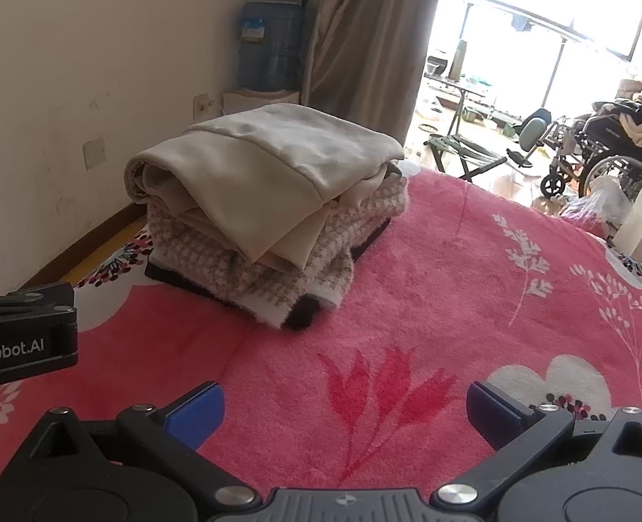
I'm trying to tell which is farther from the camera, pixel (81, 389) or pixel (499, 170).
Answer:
pixel (499, 170)
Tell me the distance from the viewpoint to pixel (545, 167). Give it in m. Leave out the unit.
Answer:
2.08
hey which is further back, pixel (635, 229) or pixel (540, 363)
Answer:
pixel (635, 229)
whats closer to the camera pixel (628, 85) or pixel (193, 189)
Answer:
pixel (193, 189)
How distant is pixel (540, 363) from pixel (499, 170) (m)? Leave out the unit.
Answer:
2.10
